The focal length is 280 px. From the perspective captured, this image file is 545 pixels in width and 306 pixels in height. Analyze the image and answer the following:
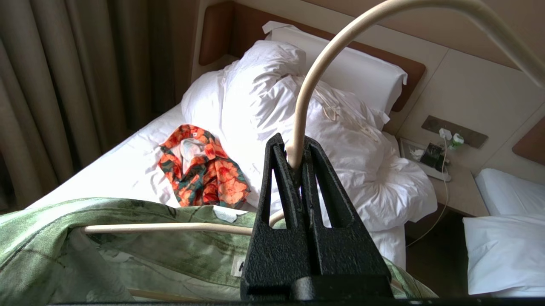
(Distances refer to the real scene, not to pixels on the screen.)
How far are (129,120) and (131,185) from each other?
3.810ft

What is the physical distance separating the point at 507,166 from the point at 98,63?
251.9 centimetres

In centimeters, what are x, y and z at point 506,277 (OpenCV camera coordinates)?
(90.1, 48.1, 105.0)

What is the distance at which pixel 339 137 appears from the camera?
965 mm

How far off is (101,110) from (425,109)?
6.400ft

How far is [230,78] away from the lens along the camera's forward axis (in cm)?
113.4

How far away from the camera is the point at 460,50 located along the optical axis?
1.377 m

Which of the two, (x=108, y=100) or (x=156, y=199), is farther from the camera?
(x=108, y=100)

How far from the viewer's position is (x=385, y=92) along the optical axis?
1.312 meters

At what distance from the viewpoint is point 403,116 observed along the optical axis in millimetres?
1658

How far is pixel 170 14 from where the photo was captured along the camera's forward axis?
5.944 feet

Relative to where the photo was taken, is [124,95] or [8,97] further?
[124,95]

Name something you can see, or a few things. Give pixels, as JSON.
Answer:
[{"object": "hanger", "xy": [306, 85]}]

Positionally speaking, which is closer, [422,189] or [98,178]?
[98,178]

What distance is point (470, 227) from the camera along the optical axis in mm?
1325

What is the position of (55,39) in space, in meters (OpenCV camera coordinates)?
(-1.044, -0.549, 1.297)

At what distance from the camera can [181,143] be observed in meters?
1.095

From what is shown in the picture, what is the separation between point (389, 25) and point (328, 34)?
1.053ft
